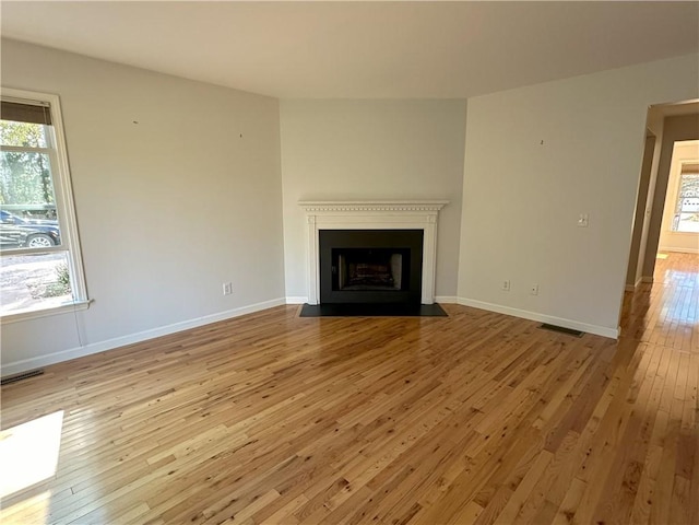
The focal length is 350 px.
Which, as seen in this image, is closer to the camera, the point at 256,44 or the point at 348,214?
the point at 256,44

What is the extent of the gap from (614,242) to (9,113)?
17.1 ft

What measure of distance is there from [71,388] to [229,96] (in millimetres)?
3019

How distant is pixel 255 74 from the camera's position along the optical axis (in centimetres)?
326

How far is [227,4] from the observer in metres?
2.05

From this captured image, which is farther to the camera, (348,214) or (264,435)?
(348,214)

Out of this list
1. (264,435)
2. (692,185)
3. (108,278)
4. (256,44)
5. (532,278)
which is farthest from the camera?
(692,185)

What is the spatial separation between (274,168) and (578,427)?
3.76 metres

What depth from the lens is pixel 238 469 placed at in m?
1.81

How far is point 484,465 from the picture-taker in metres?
1.82

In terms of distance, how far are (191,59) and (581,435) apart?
389cm

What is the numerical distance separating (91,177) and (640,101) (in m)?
4.82

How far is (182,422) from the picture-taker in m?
2.19

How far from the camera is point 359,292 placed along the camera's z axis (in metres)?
4.48

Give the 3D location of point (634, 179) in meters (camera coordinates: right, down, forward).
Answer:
(2.60, -0.75, 3.18)

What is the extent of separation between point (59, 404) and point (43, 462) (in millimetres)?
640

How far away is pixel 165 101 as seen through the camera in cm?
326

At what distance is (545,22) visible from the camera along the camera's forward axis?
7.39 feet

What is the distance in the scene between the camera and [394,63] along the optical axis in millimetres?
2980

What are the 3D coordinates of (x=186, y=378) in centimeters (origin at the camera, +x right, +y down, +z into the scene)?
(-127, 91, 271)

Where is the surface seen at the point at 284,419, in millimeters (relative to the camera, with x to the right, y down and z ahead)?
(-413, 996, 2205)

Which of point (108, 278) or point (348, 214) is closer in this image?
point (108, 278)

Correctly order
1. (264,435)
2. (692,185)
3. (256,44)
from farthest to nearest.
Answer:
(692,185), (256,44), (264,435)
